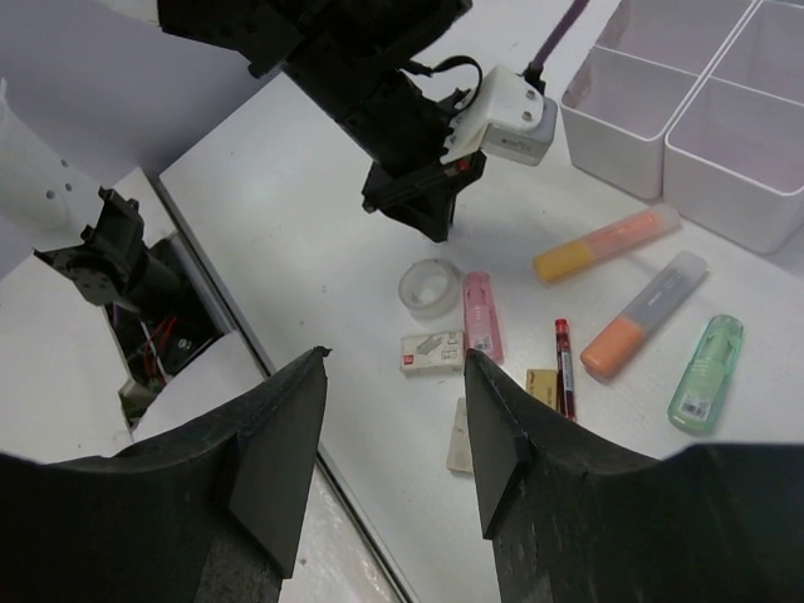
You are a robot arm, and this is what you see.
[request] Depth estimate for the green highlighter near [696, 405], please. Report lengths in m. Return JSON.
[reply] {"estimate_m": 0.312}
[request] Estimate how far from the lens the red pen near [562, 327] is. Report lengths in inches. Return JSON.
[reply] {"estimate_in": 14.8}
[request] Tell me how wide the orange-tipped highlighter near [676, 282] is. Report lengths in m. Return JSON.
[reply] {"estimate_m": 0.024}
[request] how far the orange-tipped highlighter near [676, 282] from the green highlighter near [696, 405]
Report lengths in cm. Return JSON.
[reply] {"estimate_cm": 9.2}
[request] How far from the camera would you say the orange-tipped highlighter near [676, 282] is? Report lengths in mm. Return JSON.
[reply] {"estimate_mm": 356}
